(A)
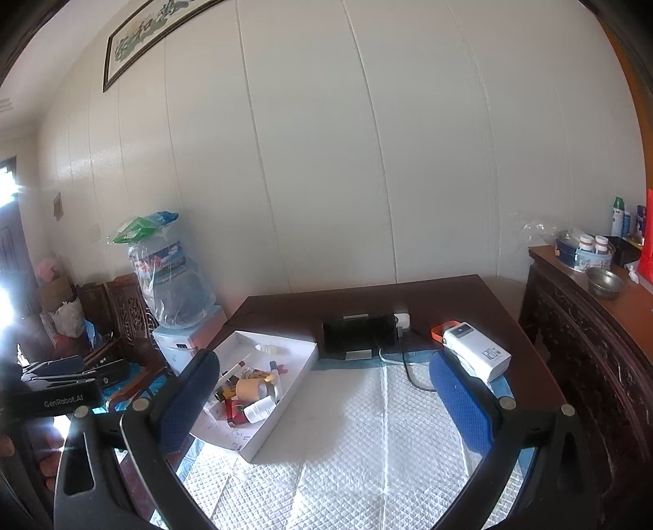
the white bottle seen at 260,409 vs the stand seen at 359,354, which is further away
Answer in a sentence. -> The stand is more distant.
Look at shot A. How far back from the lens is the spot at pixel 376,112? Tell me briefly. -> About 585 mm.
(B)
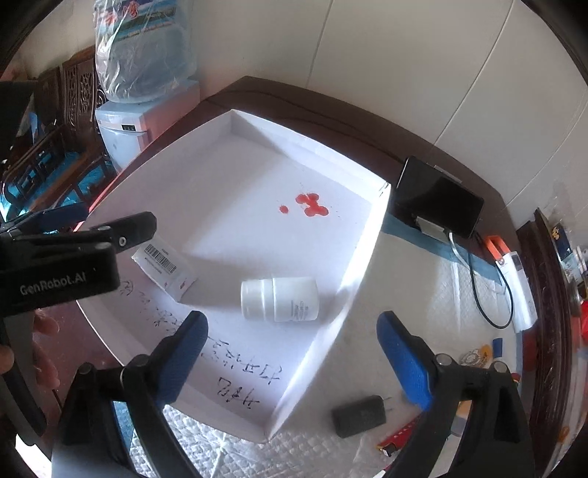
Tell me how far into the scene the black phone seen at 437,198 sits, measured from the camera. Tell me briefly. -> About 244 mm from the camera.
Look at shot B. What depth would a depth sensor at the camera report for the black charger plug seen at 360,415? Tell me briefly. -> Depth: 138 mm.
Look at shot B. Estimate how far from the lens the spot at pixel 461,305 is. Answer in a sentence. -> It's roughly 223 mm from the lens.
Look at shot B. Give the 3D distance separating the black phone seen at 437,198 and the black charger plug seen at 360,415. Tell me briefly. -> 261 mm
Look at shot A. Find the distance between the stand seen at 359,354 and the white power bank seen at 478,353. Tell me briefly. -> Just about 233 mm.
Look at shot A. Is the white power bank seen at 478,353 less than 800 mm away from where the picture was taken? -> Yes
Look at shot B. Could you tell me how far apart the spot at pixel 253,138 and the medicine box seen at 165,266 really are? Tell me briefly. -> 207 mm or so.
